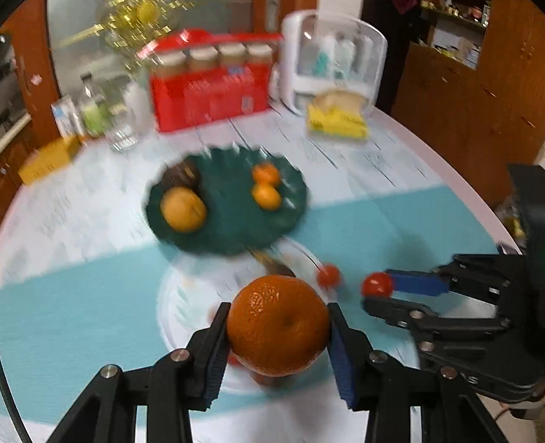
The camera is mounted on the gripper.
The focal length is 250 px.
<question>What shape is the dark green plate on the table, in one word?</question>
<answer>Round</answer>
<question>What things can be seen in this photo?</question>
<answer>A black gripper, a patterned tablecloth, a green plate with fruit on it, more round fruit, a red container holding jars, and a clear container with a white frame.</answer>
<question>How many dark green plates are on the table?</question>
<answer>Just one</answer>
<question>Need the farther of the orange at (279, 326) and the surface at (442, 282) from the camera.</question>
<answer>The surface at (442, 282) is the more distant one.</answer>
